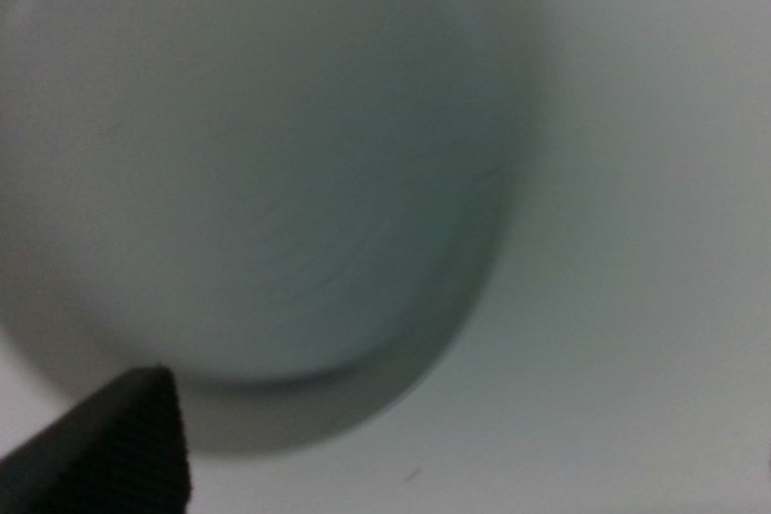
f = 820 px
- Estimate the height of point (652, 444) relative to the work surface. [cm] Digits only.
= 0.0
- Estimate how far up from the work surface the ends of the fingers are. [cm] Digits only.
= 12.2
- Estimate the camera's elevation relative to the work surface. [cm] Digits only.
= 23.7
